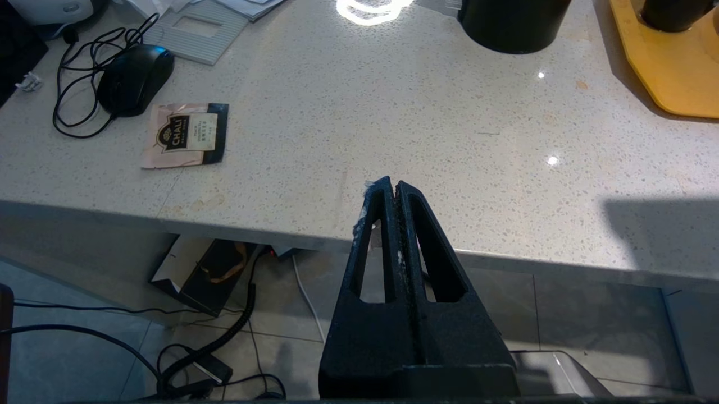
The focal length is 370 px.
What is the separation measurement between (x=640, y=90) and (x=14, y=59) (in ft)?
2.683

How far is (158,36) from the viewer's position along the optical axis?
0.512 meters

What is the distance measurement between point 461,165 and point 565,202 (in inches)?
4.47

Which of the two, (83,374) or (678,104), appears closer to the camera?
(678,104)

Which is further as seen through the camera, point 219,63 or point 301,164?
point 219,63

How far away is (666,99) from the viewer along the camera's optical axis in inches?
16.75

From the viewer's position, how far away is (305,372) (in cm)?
102.8

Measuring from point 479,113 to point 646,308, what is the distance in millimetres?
1021

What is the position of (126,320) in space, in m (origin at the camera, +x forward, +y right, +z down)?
(1.122, -0.734, 0.357)

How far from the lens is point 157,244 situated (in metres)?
0.865

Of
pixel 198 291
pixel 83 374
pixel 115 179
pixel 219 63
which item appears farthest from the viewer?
pixel 83 374

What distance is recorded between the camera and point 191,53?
49.7 centimetres

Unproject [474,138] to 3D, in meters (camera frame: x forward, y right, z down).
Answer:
(0.419, 0.133, -0.079)

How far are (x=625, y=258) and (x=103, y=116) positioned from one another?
2.018ft

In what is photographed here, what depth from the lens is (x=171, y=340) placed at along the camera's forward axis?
1088 millimetres

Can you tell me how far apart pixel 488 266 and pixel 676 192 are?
0.217m

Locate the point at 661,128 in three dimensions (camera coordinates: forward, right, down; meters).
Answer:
(0.418, 0.352, -0.092)

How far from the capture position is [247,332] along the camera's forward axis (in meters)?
1.078

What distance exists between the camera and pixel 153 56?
1.533 feet

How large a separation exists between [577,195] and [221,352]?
40.28 inches

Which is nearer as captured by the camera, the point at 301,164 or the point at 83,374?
the point at 301,164

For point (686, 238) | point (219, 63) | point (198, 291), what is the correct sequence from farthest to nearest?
point (198, 291), point (219, 63), point (686, 238)

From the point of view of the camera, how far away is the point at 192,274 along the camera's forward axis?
92.0cm
